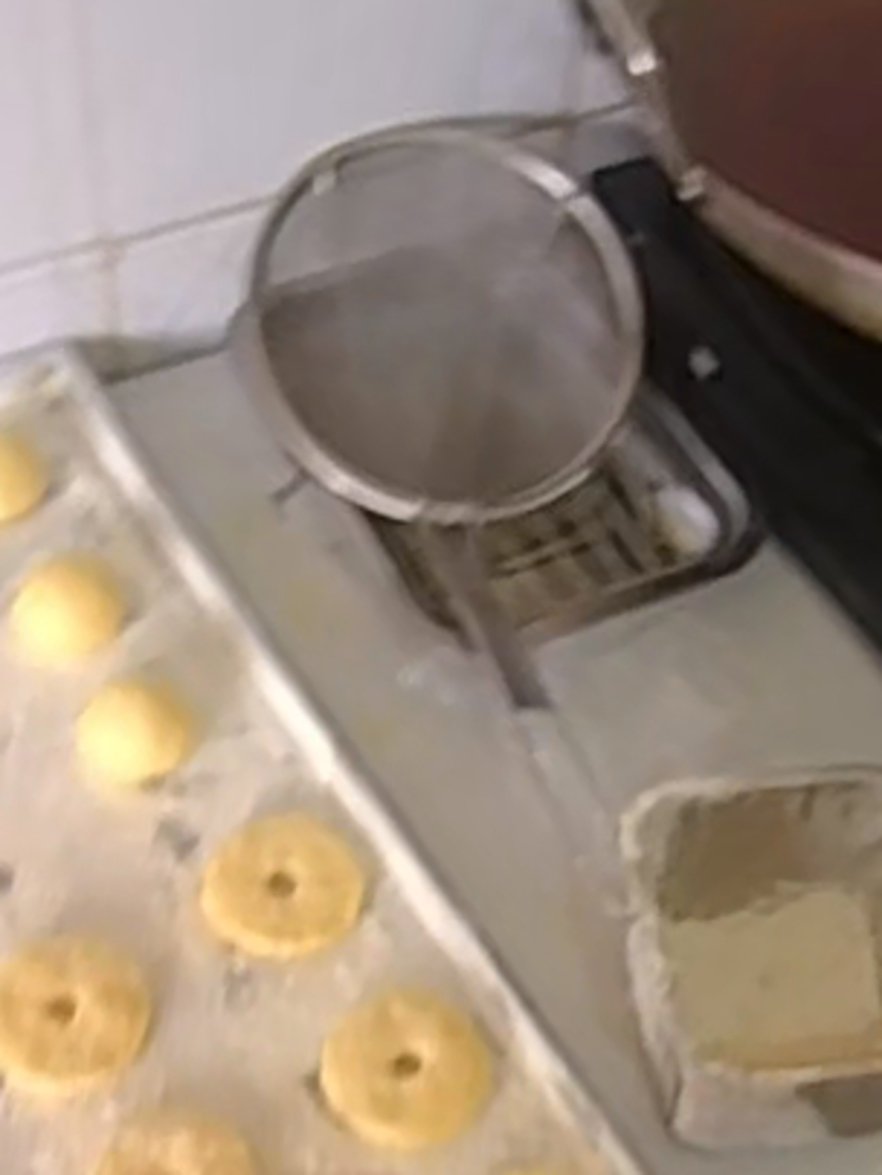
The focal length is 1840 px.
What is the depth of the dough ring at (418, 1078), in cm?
67.0
